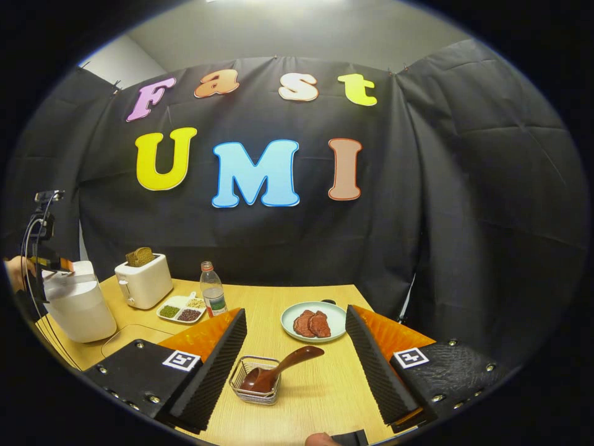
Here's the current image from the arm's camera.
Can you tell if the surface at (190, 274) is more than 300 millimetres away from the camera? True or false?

True

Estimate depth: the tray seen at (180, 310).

The camera sees the tray seen at (180, 310) at a depth of 519 millimetres.

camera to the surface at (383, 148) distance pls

From the viewpoint of this photo, the surface at (383, 148) is 825 millimetres away.

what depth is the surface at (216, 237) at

The z-distance from the camera to the surface at (216, 237) is 807 millimetres.

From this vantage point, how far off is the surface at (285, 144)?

The z-distance from the camera to the surface at (285, 144) is 790 millimetres.

